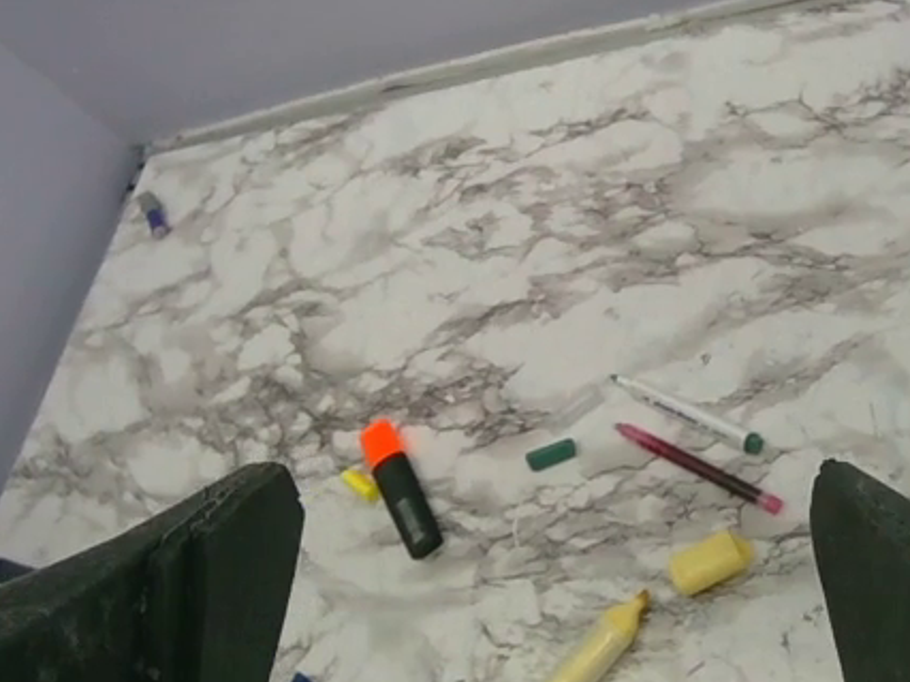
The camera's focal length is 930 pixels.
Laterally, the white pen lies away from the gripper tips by 6.8 cm to the right.
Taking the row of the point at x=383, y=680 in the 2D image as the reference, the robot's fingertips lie above it.
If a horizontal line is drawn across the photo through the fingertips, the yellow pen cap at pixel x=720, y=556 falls below it.
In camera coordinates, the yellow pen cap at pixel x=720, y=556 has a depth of 49.6 cm.
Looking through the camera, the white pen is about 55.7 cm away.
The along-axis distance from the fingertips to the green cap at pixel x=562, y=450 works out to 25.1 cm.
